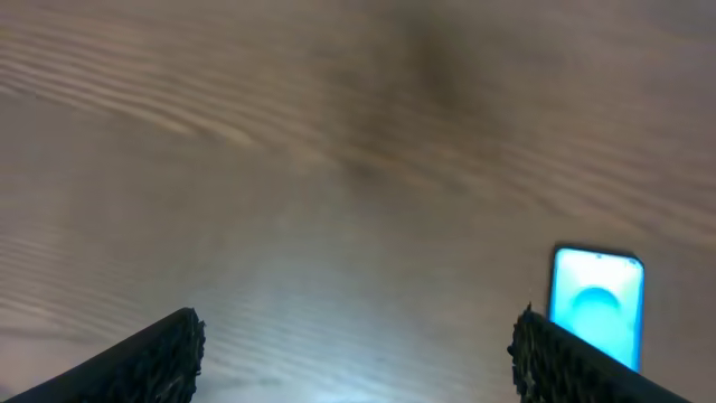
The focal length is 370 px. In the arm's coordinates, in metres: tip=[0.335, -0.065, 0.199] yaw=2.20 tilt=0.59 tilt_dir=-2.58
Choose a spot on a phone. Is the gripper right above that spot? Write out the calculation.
Phone: pixel (595, 308)
Where the gripper would land: (346, 275)
Gap right in the picture ≈ 0.203 m
Gap up in the picture ≈ -0.024 m
Picture right, in the arm's axes = (cos(yaw), sin(yaw)) = (cos(2.20), sin(2.20)) = (-0.589, 0.808)
Picture up, in the arm's axes = (-sin(yaw), cos(yaw)) = (-0.808, -0.589)
Move = gap right * picture right + gap up * picture up = 0.203 * (-0.589, 0.808) + (-0.024) * (-0.808, -0.589) = (-0.100, 0.178) m
Target = tip + move = (0.335, -0.065) + (-0.100, 0.178) = (0.235, 0.113) m
Distance to move = sqrt((-0.100)^2 + 0.178^2) = 0.204 m
Lined up (within 0.02 m)? 0.204 >= 0.02, so no
